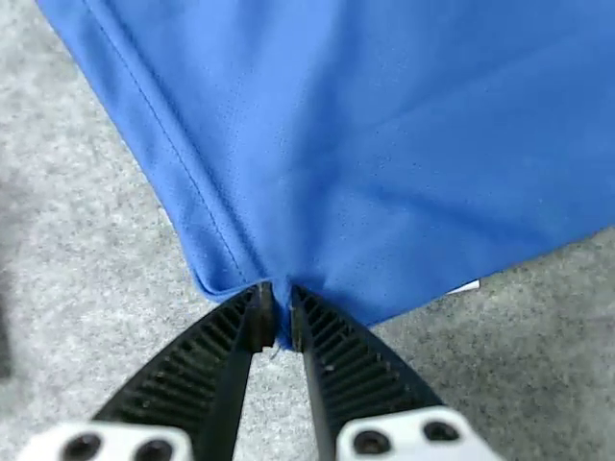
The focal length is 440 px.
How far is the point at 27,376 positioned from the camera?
18.0cm

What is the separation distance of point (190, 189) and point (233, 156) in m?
0.02

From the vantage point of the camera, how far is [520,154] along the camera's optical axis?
0.14 meters

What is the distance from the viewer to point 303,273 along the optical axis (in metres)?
0.15

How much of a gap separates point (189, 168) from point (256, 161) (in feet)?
0.07

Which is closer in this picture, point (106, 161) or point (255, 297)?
point (255, 297)

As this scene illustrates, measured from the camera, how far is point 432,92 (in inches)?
5.72

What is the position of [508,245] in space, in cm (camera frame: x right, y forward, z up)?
(6.9, 14.2, -0.7)

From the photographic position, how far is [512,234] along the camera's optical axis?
14.2cm

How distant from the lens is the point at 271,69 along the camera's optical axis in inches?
5.84

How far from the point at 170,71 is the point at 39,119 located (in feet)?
0.17

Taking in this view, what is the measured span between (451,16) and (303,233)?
0.09 metres

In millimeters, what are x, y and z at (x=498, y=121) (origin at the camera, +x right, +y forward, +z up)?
(66, 142, 33)

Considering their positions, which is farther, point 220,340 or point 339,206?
point 339,206

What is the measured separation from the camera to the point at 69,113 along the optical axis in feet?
0.52

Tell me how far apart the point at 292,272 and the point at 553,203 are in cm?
8.7

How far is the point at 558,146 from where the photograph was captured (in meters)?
0.14

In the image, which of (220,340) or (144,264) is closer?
(220,340)

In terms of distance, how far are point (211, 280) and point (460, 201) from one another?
0.09 m

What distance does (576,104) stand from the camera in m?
0.14

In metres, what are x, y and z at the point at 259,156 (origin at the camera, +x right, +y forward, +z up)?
(-0.012, 0.148, 0.023)
